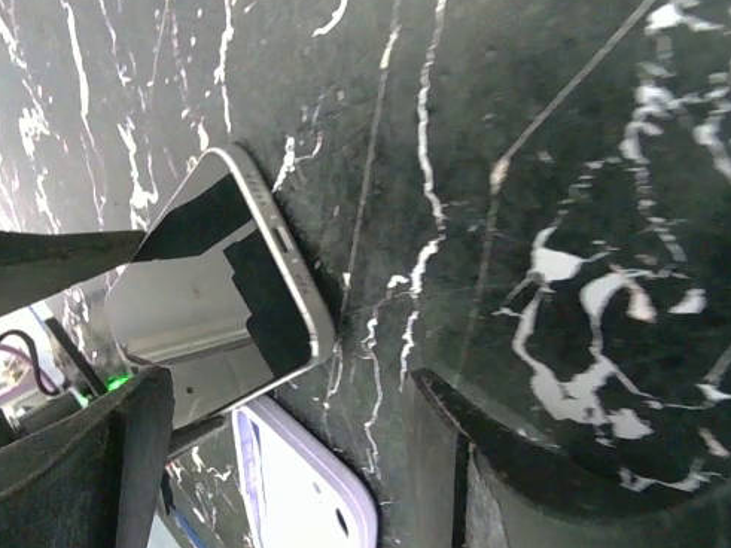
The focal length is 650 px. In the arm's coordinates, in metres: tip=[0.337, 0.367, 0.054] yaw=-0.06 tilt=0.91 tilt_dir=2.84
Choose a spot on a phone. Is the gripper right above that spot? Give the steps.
Phone: at (215, 314)
Spot straight below the gripper: (390, 312)
Gap right in the picture ≈ -0.083 m
Gap up in the picture ≈ -0.053 m
Picture right, in the arm's axes = (cos(yaw), sin(yaw)) = (cos(-0.06), sin(-0.06)) = (0.998, -0.060)
Picture up, in the arm's axes = (-sin(yaw), cos(yaw)) = (0.060, 0.998)
Move = gap right × picture right + gap up × picture up = -0.083 × (0.998, -0.060) + (-0.053) × (0.060, 0.998) = (-0.086, -0.048) m
Target = tip + move = (0.337, 0.367) + (-0.086, -0.048) = (0.251, 0.319) m
Length of the move = √((-0.086)² + (-0.048)²) = 0.098 m
Lined up (within 0.02 m)? 0.098 ≥ 0.02, so no
